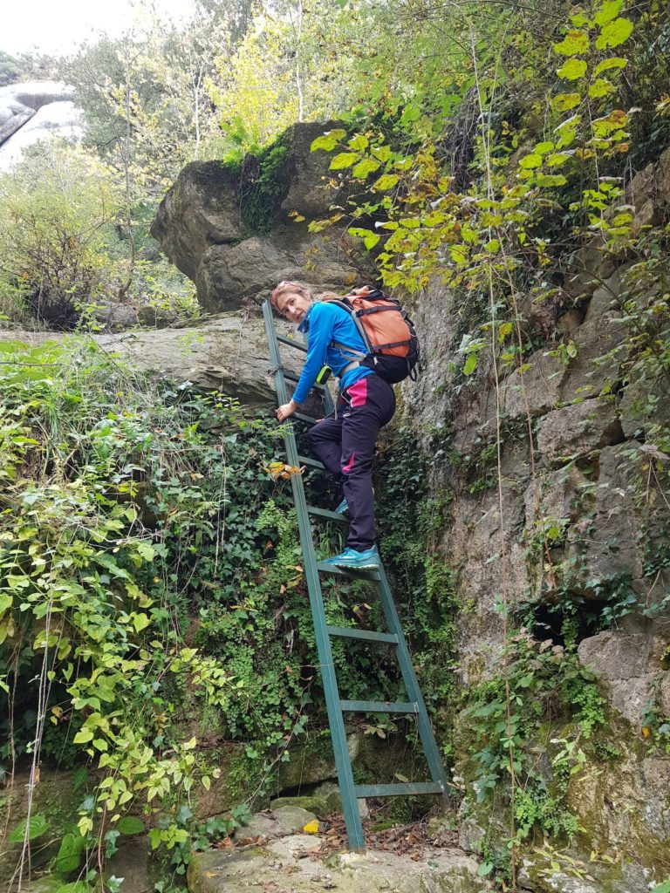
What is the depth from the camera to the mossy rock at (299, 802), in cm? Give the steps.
Edge pixels: (271, 801), (331, 810)
True span across the view: about 36.1 cm
Span in the image = sqrt((331 - 271)^2 + (810 - 801)^2) = 61 px
Focal length: about 580 px
Distance from the camera = focal length * true span / span in the image = 580 * 36.1 / 61 = 343.2 cm
